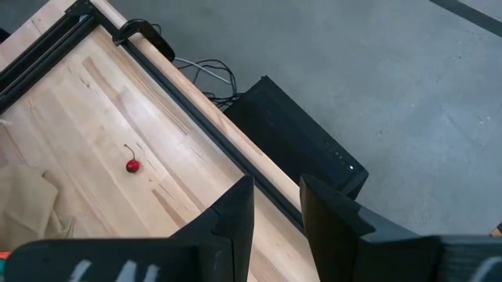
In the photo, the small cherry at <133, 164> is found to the left of the gripper.
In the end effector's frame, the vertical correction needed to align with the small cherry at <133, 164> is 0.144 metres down.
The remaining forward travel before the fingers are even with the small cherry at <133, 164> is 0.320 metres.
